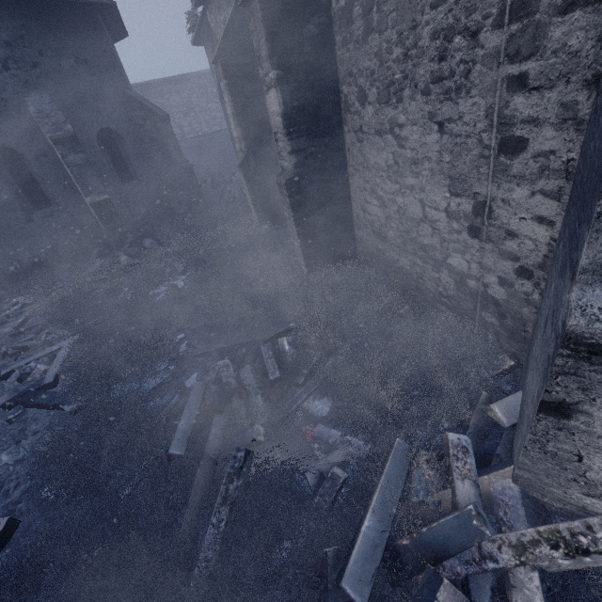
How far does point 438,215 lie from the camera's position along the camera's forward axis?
155 inches

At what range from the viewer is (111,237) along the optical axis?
32.8 ft

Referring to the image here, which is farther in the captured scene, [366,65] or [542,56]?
[366,65]

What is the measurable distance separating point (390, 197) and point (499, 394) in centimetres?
312

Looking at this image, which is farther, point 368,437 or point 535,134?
point 368,437

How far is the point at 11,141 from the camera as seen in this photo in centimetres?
898

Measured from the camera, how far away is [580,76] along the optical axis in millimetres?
2174

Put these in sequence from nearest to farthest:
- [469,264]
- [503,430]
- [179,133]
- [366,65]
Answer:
[503,430], [469,264], [366,65], [179,133]

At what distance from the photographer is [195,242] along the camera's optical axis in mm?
9891

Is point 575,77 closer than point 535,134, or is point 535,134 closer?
point 575,77

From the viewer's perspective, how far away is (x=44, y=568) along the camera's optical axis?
290 centimetres

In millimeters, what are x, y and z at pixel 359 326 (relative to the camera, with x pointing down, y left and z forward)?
(418, -950, 4863)

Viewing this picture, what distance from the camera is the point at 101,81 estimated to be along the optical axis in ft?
33.4

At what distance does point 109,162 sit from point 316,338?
36.0 ft

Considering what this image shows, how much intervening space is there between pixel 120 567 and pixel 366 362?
3462 millimetres

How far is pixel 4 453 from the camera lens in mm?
4195

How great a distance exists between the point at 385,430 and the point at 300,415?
1102 millimetres

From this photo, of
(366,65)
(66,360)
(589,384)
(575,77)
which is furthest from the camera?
(66,360)

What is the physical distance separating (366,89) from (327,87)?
847mm

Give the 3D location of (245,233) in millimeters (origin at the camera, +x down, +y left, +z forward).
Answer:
(-2058, 1684, 9211)

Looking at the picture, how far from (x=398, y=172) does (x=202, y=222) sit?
371 inches

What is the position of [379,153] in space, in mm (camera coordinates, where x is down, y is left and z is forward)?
(-2250, -1201, 4602)

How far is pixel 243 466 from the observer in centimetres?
306
